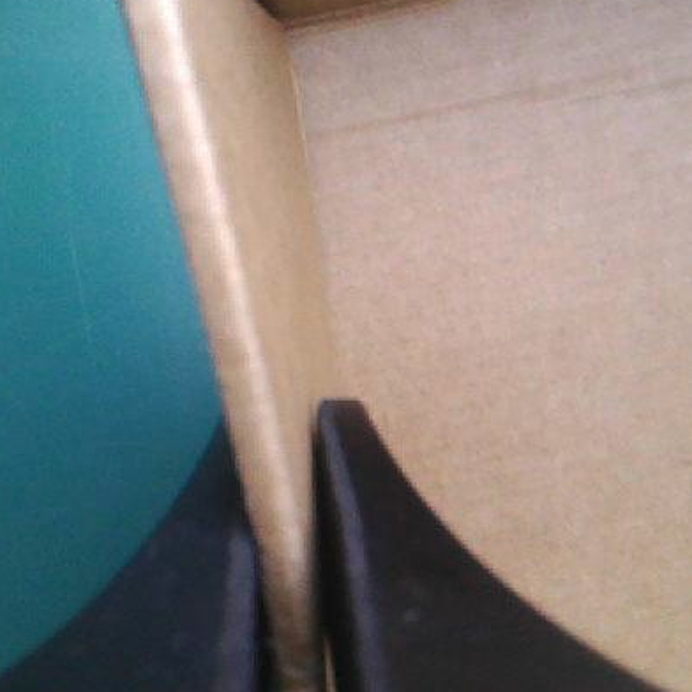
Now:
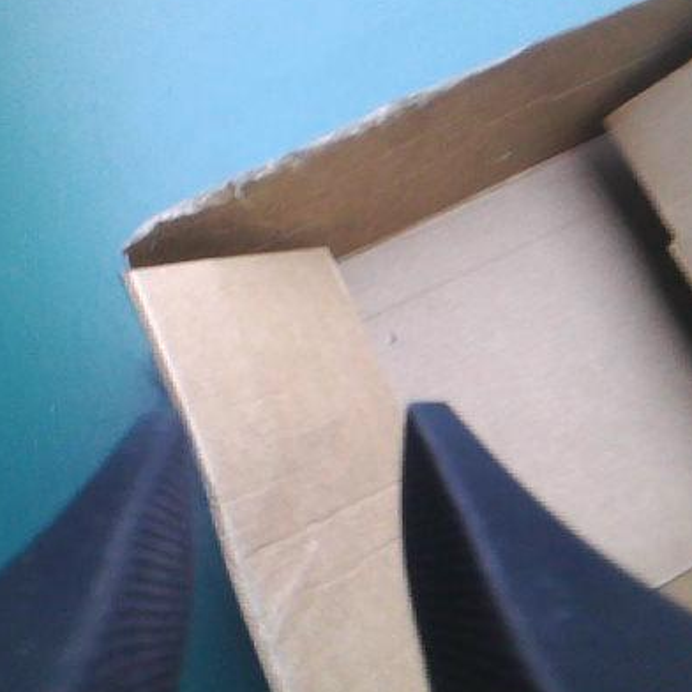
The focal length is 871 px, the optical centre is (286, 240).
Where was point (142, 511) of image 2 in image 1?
on the gripper
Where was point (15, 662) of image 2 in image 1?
on the gripper
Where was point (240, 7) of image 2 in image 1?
out of view
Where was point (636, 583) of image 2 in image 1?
on the gripper
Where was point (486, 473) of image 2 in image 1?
on the gripper
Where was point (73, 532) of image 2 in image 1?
on the gripper
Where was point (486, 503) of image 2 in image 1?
on the gripper
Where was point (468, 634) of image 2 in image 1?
on the gripper
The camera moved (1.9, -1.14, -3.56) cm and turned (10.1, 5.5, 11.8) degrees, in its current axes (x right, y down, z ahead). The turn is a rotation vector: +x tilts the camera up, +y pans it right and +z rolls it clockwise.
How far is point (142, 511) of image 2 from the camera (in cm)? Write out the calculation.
In image 1: it moves with the camera, so can't triangulate
Estimated depth ≈ 8.9 cm
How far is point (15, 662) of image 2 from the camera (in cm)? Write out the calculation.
In image 1: it moves with the camera, so can't triangulate
Estimated depth ≈ 6.4 cm
